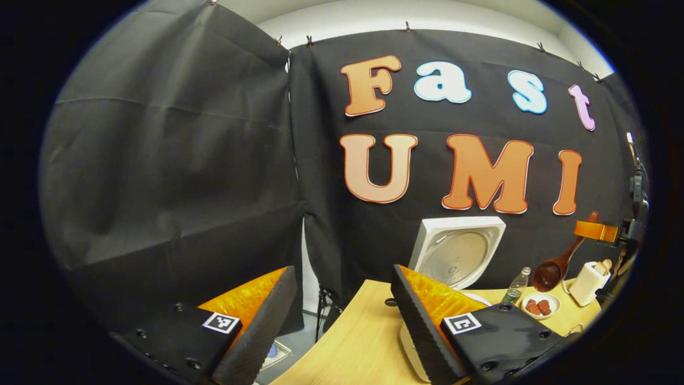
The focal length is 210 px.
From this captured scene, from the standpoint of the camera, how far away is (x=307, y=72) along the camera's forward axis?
85.1 cm

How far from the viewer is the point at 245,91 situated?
60.8 cm

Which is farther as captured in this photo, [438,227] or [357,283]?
[357,283]

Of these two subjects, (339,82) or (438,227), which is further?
(339,82)

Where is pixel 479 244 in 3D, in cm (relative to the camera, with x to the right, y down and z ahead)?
(31.9, 14.1, 38.6)

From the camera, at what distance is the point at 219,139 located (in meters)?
0.520

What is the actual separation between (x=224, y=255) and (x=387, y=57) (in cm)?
106.9

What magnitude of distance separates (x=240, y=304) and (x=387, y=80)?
0.918 meters

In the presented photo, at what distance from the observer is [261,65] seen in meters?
0.663

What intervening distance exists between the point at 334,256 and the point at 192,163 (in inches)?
32.03

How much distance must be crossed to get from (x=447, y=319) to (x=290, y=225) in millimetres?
871

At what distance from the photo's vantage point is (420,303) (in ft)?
0.306

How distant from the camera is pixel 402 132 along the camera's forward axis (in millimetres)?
737

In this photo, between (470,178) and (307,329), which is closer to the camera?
(470,178)

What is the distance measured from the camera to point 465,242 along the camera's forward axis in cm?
38.3

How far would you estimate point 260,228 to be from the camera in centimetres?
69.1

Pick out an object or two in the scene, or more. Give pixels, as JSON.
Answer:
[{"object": "table", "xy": [355, 357]}, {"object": "wooden spoon", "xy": [555, 268]}, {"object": "toaster", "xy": [587, 282]}]

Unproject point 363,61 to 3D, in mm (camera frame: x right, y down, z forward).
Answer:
(99, -677, 747)
